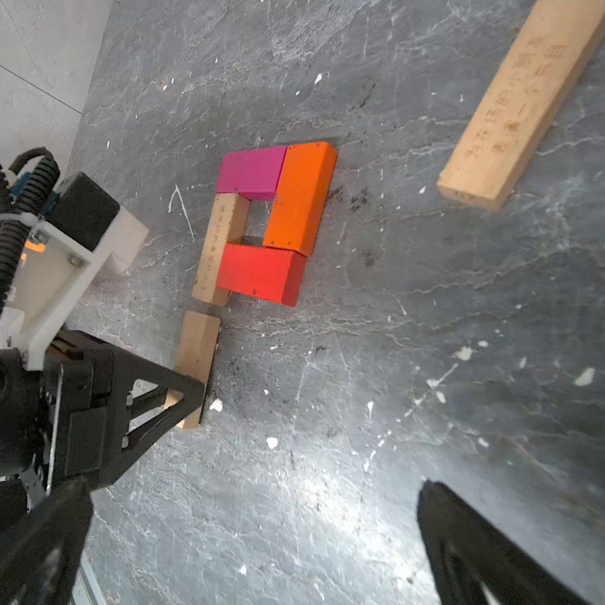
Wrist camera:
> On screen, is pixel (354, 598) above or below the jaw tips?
below
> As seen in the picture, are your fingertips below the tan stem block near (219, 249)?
yes
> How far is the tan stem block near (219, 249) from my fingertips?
roughly 175 mm
